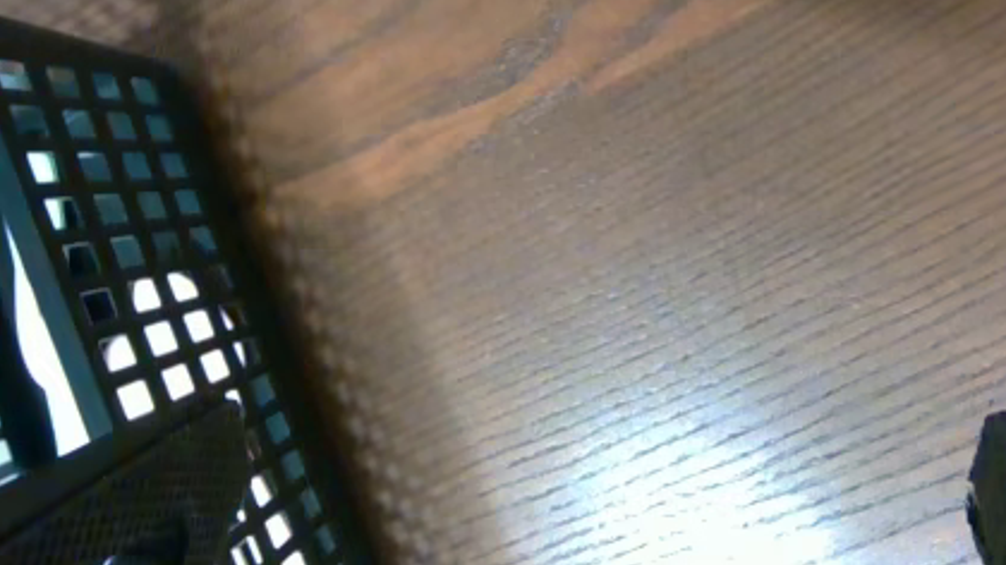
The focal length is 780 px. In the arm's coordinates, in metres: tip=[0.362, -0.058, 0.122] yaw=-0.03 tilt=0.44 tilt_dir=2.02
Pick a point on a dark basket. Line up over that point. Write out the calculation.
Dark basket: pixel (32, 171)
Spot straight below the gripper: (703, 284)
Offset right in the picture ≈ -0.146 m
Offset up in the picture ≈ 0.033 m
Picture right, in the arm's axes = (cos(yaw), sin(yaw)) = (cos(-0.03), sin(-0.03)) = (1.000, -0.030)
Picture up, in the arm's axes = (-sin(yaw), cos(yaw)) = (0.030, 1.000)
Move = offset right · picture right + offset up · picture up = -0.146 · (1.000, -0.030) + 0.033 · (0.030, 1.000) = (-0.145, 0.037) m
Target = tip + move = (0.362, -0.058) + (-0.145, 0.037) = (0.217, -0.021) m
Length of the move = √((-0.145)² + 0.037²) = 0.150 m
Already lined up (within 0.02 m)? 0.150 ≥ 0.02, so no
